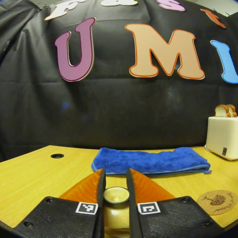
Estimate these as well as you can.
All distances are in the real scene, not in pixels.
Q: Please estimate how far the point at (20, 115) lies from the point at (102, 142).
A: approx 44.1 cm
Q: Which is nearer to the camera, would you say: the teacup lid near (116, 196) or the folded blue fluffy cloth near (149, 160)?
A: The teacup lid.
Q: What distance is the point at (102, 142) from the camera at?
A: Around 52.6 cm.
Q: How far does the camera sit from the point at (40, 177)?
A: Maybe 23.9 cm.
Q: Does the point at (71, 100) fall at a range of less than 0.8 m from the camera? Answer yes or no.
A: Yes.
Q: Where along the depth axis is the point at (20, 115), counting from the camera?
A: Somewhere near 48.0 cm.
